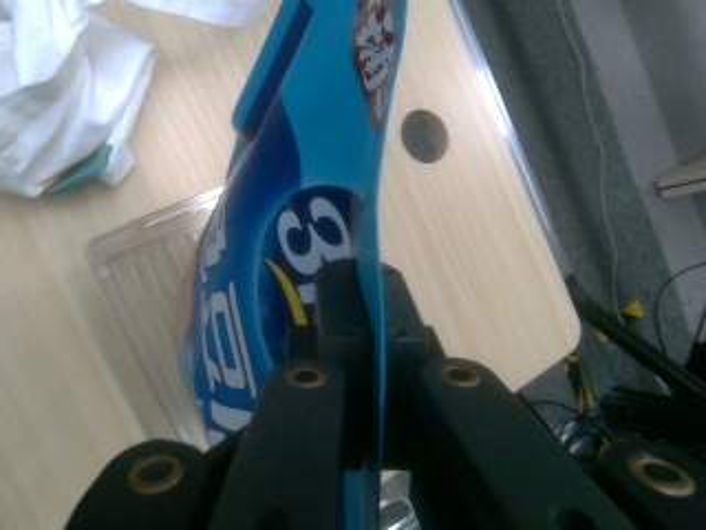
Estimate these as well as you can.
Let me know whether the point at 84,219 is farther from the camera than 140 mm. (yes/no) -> yes
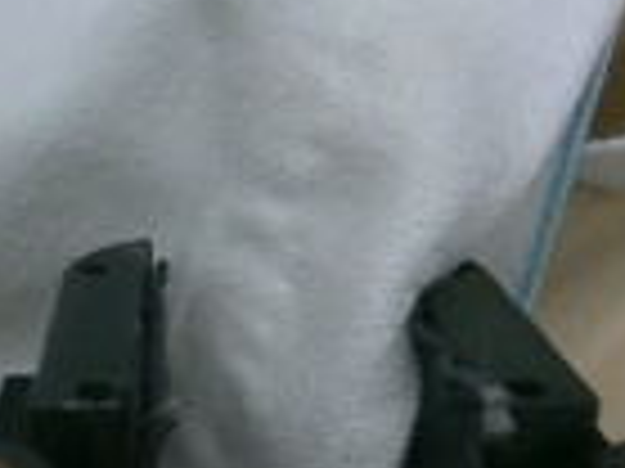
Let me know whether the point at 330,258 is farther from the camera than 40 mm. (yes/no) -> yes
